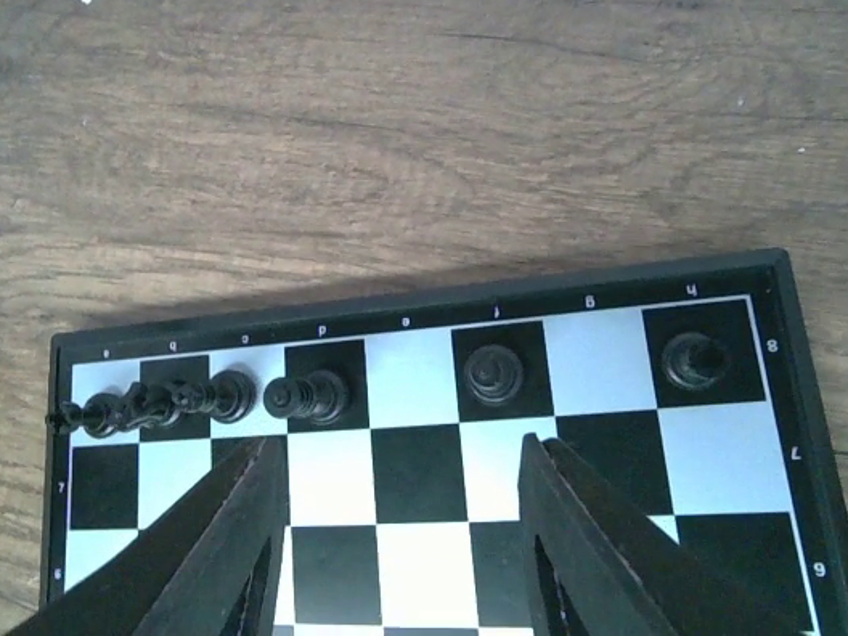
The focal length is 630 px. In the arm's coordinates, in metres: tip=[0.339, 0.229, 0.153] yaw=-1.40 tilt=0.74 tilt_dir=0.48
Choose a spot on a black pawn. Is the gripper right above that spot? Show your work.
Black pawn: pixel (495, 371)
Going straight down, the gripper lands at: (497, 443)
Offset right in the picture ~ 0.001 m
Offset up in the picture ~ 0.023 m
Picture right, in the arm's axes = (cos(yaw), sin(yaw)) = (cos(-1.40), sin(-1.40)) = (0.170, -0.985)
Picture up, in the arm's axes = (-sin(yaw), cos(yaw)) = (0.985, 0.170)
Move = offset right * picture right + offset up * picture up = 0.001 * (0.170, -0.985) + 0.023 * (0.985, 0.170) = (0.023, 0.003) m
Goal = tip + move = (0.339, 0.229) + (0.023, 0.003) = (0.362, 0.232) m
Length of the move = sqrt(0.023**2 + 0.003**2) = 0.023 m
Lined up (within 0.02 m)? 0.023 >= 0.02, so no
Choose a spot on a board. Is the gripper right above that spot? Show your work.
Board: pixel (402, 546)
Going straight down, the gripper lands at: (497, 443)
Offset right in the picture ~ -0.032 m
Offset up in the picture ~ -0.034 m
Picture right, in the arm's axes = (cos(yaw), sin(yaw)) = (cos(-1.40), sin(-1.40)) = (0.170, -0.985)
Picture up, in the arm's axes = (-sin(yaw), cos(yaw)) = (0.985, 0.170)
Move = offset right * picture right + offset up * picture up = -0.032 * (0.170, -0.985) + (-0.034) * (0.985, 0.170) = (-0.039, 0.026) m
Goal = tip + move = (0.339, 0.229) + (-0.039, 0.026) = (0.300, 0.255) m
Length of the move = sqrt((-0.039)**2 + 0.026**2) = 0.047 m
Lined up (within 0.02 m)? 0.047 >= 0.02, so no
